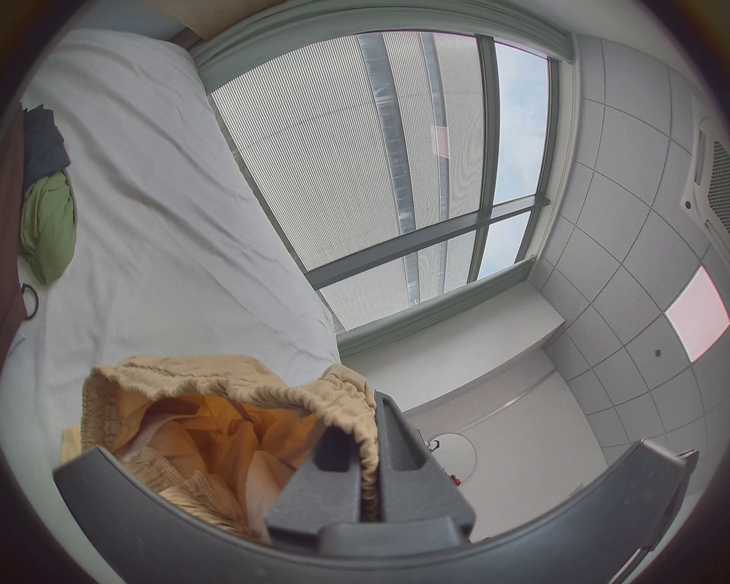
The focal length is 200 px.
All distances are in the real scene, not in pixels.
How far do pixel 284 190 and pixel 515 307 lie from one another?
2768 millimetres

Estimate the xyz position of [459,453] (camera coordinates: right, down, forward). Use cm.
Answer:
(115.0, 195.5, 182.8)

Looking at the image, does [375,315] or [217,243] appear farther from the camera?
[375,315]

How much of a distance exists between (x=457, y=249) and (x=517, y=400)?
2140 mm

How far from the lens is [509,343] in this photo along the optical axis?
1913 mm

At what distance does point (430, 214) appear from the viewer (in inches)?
58.81

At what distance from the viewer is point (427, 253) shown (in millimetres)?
1651

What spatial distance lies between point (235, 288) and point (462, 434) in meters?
2.760

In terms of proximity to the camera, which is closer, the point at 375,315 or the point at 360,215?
the point at 360,215

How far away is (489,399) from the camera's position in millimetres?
2086

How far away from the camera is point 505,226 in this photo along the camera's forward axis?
1.796 m

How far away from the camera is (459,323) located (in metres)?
2.222

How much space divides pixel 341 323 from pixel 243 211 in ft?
4.676

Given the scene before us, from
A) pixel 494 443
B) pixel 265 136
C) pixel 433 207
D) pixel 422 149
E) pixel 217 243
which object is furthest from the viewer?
pixel 494 443

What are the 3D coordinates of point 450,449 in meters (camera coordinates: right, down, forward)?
(1.049, 1.921, 1.882)

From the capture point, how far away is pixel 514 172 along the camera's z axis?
4.502 feet

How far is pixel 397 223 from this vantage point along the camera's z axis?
1473 mm

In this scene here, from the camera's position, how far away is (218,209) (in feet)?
1.677

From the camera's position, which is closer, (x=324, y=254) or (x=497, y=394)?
(x=324, y=254)

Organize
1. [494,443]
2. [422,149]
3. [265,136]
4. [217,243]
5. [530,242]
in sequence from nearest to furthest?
[217,243]
[265,136]
[422,149]
[494,443]
[530,242]

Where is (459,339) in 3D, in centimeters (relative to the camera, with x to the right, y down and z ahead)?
(108.8, 54.7, 209.9)

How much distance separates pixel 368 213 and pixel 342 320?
1.034m

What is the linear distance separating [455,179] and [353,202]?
823mm
